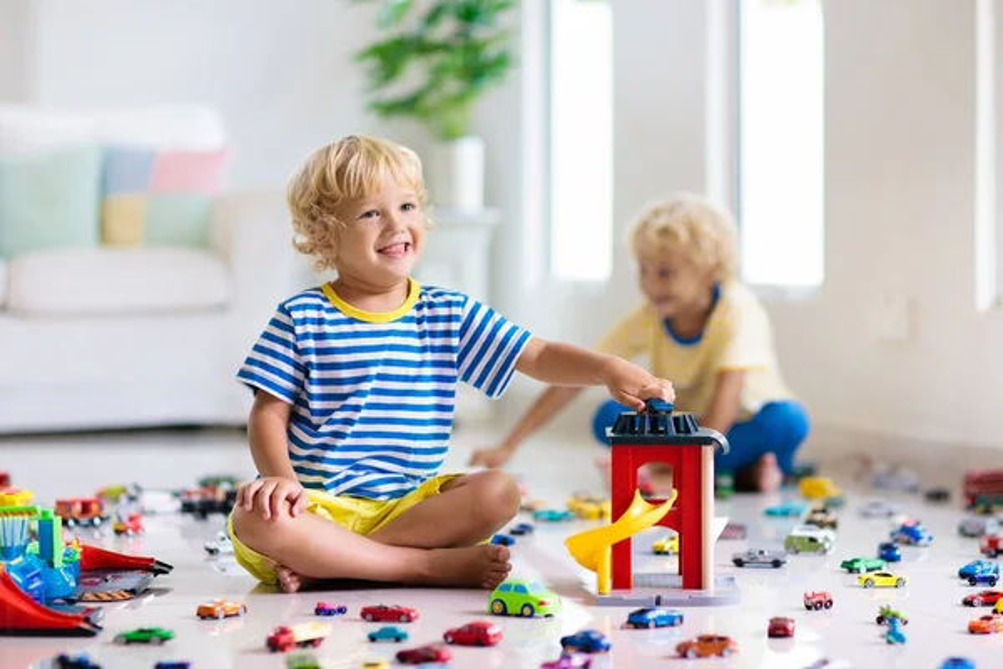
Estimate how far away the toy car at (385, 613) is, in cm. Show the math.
Edge pixels: (360, 612), (418, 614)
Real span: about 7.1 cm
Apparent span = sqrt((418 - 360)^2 + (614 - 612)^2) = 58 px
Focal length: about 2380 px
Distance = focal length * real span / apparent span = 2380 * 7.1 / 58 = 291.3 cm
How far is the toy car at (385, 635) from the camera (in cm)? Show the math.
Edge pixels: (367, 633), (408, 634)
Real span: about 4.8 cm
Apparent span = sqrt((408 - 367)^2 + (634 - 633)^2) = 41 px
Distance = focal length * real span / apparent span = 2380 * 4.8 / 41 = 278.6 cm
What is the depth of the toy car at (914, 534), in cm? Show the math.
Edge pixels: (890, 536), (932, 536)
Real span: about 6.2 cm
Apparent span = 932 - 890 = 42 px
Distance = focal length * real span / apparent span = 2380 * 6.2 / 42 = 351.3 cm
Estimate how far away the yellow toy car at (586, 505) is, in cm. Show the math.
Edge pixels: (566, 505), (610, 508)
Real span: about 7.1 cm
Apparent span = sqrt((610 - 566)^2 + (508 - 505)^2) = 44 px
Distance = focal length * real span / apparent span = 2380 * 7.1 / 44 = 384.0 cm
